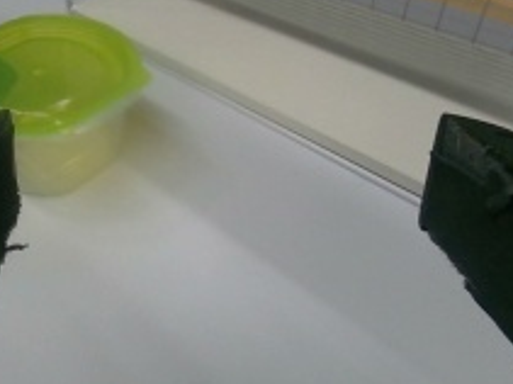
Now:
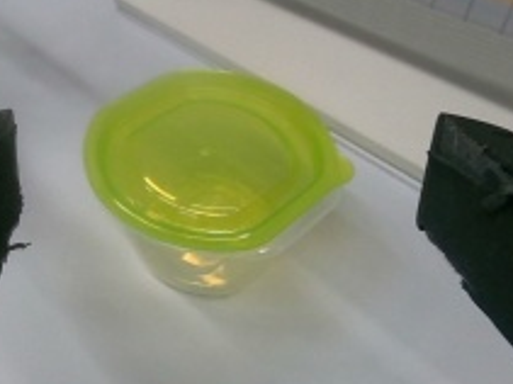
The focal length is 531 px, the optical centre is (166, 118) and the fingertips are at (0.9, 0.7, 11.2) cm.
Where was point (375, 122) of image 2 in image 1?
[327, 118]
